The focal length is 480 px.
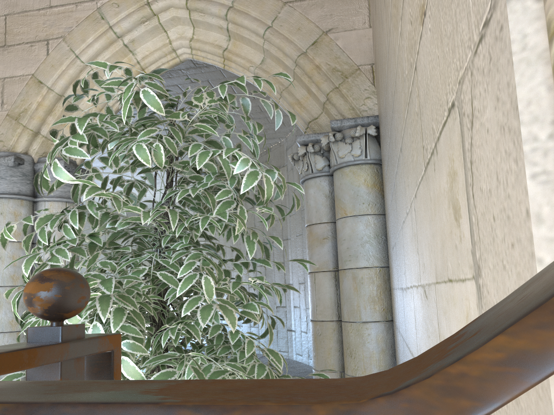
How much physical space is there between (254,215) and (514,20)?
8.01m

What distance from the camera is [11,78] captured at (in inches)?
104

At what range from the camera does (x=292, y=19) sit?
2.35 m

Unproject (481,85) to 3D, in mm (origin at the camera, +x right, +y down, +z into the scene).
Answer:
(118, -84, 277)

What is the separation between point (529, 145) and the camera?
0.68 ft

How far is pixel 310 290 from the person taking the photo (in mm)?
2333

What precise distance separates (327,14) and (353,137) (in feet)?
2.14

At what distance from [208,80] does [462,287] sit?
5.29 m

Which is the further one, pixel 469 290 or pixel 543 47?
pixel 469 290

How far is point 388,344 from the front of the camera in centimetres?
204

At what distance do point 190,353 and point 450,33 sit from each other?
82 cm

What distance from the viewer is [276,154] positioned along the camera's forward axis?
7.65 metres

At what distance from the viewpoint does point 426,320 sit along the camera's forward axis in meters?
0.67

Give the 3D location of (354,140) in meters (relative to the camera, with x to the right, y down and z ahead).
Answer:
(0.35, -0.40, 2.14)

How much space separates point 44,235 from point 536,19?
1029 mm

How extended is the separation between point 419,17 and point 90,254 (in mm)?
826

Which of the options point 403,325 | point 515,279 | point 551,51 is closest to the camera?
point 551,51

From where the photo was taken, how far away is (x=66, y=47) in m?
2.60

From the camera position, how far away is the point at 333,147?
7.18 ft

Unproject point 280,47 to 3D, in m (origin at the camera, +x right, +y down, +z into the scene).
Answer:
(0.02, -0.90, 2.36)

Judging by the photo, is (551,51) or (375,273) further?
(375,273)

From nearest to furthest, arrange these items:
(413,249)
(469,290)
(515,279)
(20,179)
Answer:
(515,279), (469,290), (413,249), (20,179)
